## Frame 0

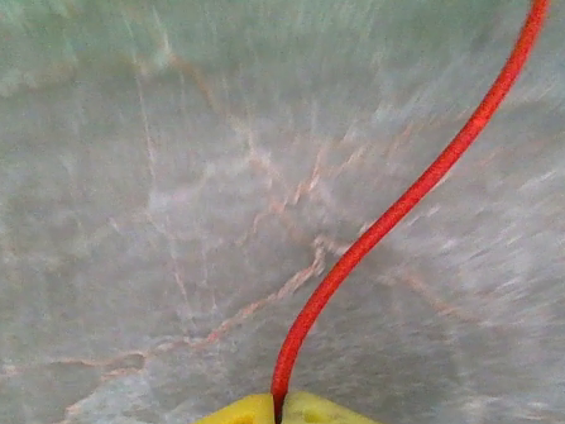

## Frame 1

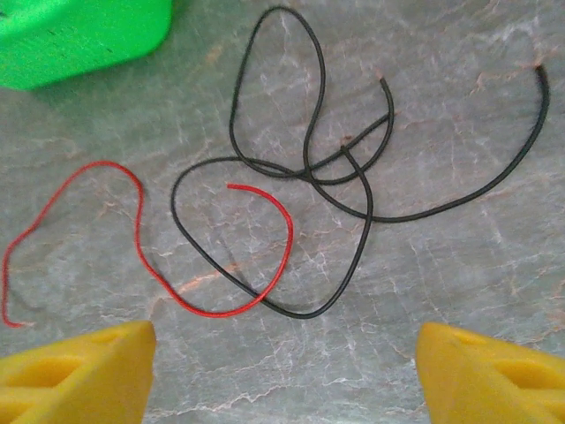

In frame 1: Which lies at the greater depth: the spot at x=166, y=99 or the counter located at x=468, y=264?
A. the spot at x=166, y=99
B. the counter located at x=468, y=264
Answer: A. the spot at x=166, y=99
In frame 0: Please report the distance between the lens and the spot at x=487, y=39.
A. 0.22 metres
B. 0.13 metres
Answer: B. 0.13 metres
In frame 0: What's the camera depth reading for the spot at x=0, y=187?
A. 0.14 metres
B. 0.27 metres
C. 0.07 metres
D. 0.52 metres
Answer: A. 0.14 metres
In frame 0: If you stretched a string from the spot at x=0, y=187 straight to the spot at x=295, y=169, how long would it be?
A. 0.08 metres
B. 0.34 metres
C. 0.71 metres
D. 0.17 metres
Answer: A. 0.08 metres
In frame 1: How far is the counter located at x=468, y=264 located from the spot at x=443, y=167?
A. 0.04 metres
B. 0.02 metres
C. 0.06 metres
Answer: C. 0.06 metres
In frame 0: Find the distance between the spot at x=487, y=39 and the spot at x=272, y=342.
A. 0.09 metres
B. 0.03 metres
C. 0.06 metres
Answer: A. 0.09 metres
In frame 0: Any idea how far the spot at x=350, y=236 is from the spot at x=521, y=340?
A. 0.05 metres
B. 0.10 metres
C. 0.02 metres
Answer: A. 0.05 metres
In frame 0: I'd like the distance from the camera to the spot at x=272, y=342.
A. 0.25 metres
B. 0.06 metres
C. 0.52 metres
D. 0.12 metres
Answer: D. 0.12 metres
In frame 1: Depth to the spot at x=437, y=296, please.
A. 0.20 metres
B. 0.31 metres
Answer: A. 0.20 metres
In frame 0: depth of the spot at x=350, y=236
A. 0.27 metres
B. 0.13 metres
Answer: B. 0.13 metres
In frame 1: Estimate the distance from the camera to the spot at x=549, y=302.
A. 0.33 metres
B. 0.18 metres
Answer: B. 0.18 metres
